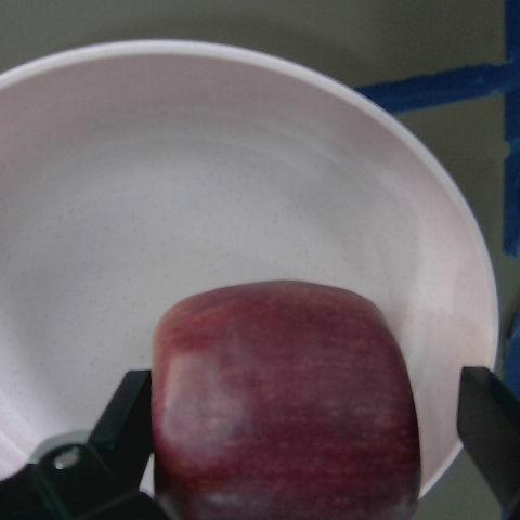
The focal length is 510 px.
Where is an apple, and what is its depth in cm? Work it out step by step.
Location: (285, 414)
Edge pixels: (152, 400), (413, 400)
Apparent span = 413 - 152 = 261 px
Real span ≈ 6.4 cm
Distance from the camera = focal length * real span / apparent span = 510 * 6.4 / 261 = 12.5 cm
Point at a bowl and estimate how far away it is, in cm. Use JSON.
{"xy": [109, 181], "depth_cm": 15.4}
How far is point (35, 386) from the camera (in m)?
0.182
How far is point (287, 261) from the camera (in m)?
0.170
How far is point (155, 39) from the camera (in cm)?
14.5
